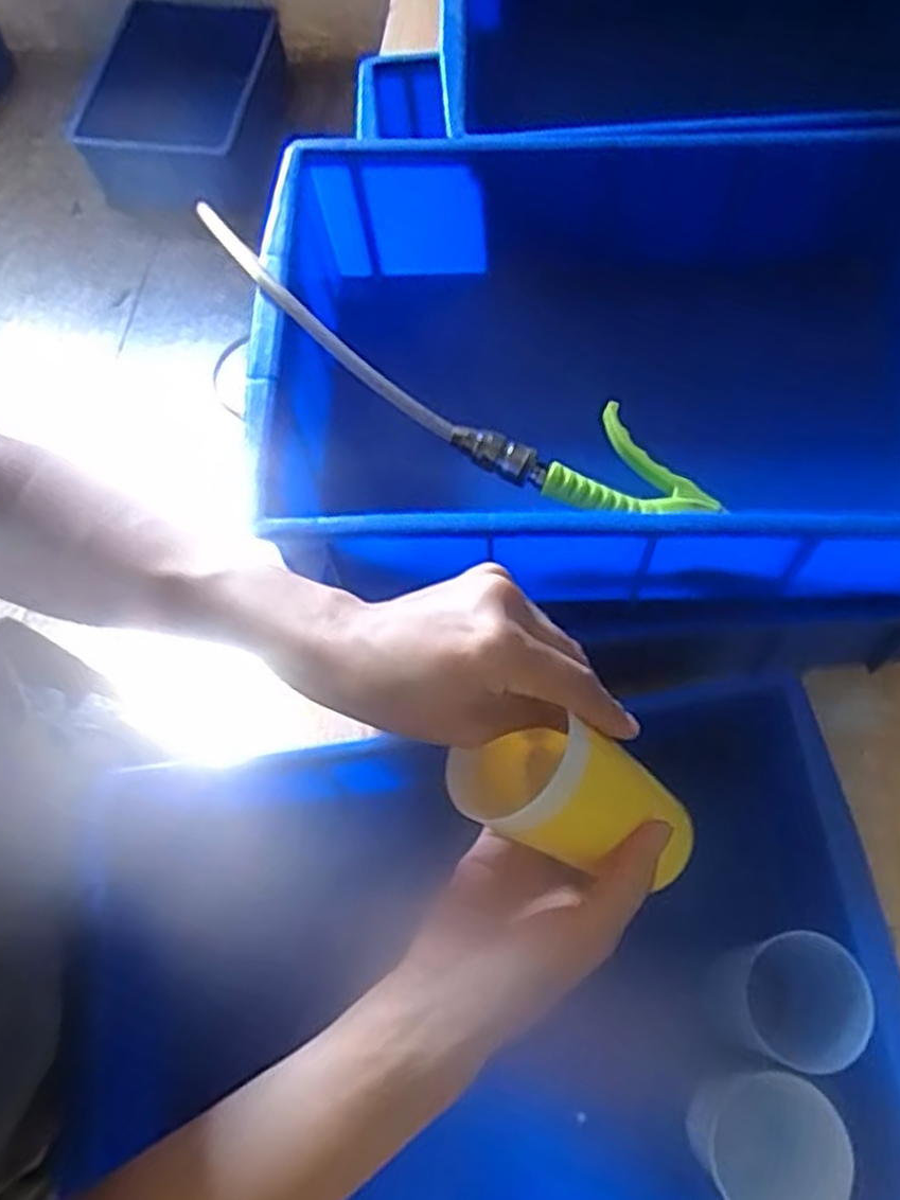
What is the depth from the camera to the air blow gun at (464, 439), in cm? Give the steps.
Edge pixels: (242, 271), (722, 505)
True span across the line of sight: about 30.1 cm
Span in the image = sqrt((722 - 242)^2 + (505 - 271)^2) = 534 px
Focal length: about 830 px
Distance from the camera = focal length * true span / span in the image = 830 * 30.1 / 534 = 46.8 cm
